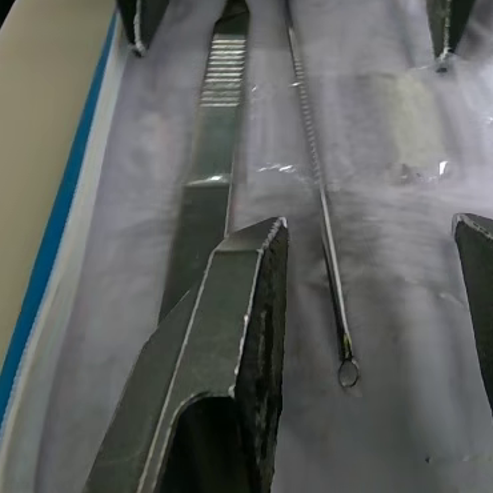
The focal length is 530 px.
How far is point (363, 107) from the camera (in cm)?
12.5
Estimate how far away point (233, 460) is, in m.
0.06
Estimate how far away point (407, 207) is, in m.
0.11
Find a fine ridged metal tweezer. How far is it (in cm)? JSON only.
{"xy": [205, 204], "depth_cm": 11.1}
